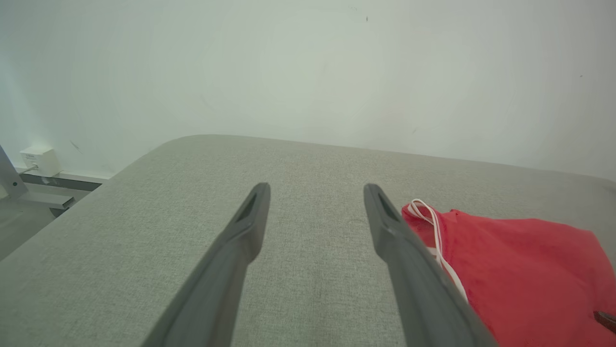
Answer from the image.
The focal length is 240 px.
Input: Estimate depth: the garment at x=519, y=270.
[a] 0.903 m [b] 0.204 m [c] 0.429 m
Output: b
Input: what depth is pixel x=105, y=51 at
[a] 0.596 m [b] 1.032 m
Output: a
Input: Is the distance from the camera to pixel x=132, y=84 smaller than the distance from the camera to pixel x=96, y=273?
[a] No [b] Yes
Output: a
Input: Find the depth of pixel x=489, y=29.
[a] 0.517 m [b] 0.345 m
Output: a
